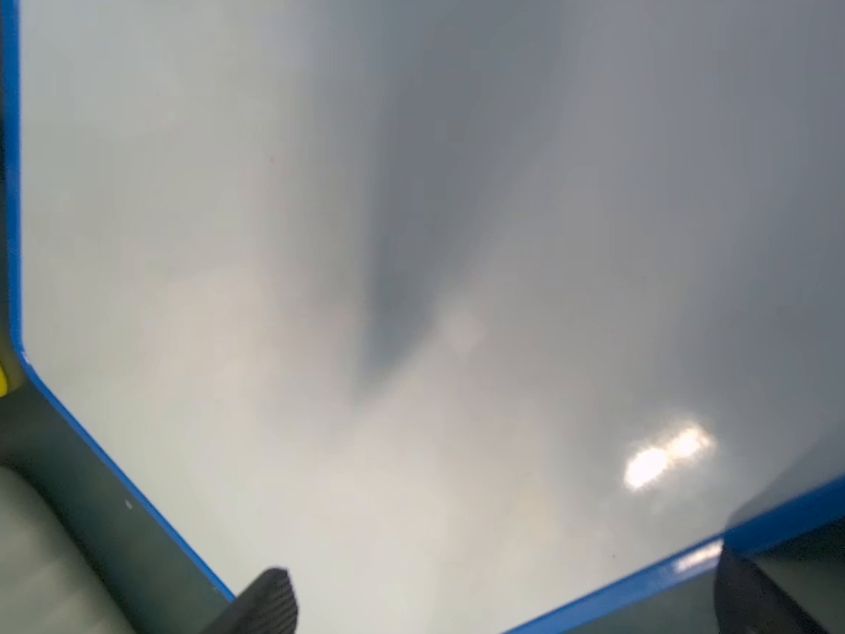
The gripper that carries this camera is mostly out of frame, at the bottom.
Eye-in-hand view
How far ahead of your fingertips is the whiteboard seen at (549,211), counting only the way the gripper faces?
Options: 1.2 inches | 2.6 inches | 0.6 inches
1.2 inches
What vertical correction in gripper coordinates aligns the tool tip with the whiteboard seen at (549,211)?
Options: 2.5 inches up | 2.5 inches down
2.5 inches up
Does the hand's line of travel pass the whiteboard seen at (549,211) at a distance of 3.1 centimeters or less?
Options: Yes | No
No
